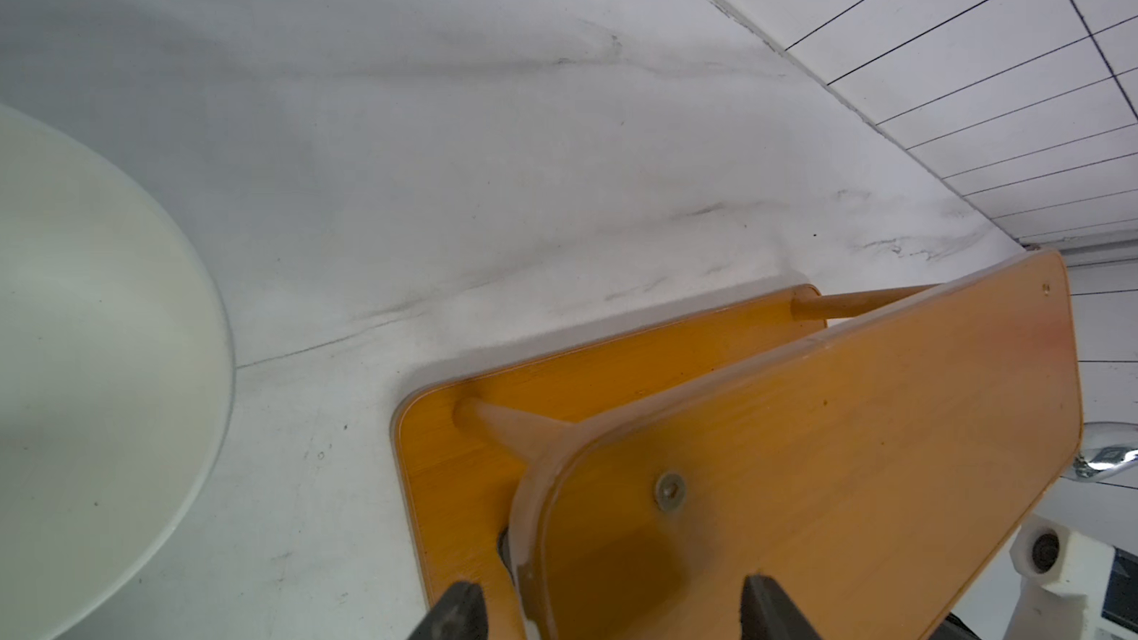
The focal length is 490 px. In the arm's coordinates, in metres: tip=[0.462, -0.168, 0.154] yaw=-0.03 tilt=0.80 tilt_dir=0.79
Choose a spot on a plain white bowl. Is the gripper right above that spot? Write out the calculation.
Plain white bowl: at (57, 351)
Going straight down, the gripper lands at: (600, 598)
Gap right in the image ≈ -0.107 m
Gap up in the image ≈ 0.048 m
Image right, in the arm's axes = (cos(yaw), sin(yaw)) = (cos(-0.03), sin(-0.03)) = (1.000, -0.030)
Image up, in the arm's axes = (-sin(yaw), cos(yaw)) = (0.030, 1.000)
Move = gap right × image right + gap up × image up = -0.107 × (1.000, -0.030) + 0.048 × (0.030, 1.000) = (-0.106, 0.051) m
Target = tip + move = (0.462, -0.168) + (-0.106, 0.051) = (0.356, -0.117) m
Distance to move = √((-0.106)² + 0.051²) = 0.118 m
Lined up (within 0.02 m)? 0.118 ≥ 0.02, so no
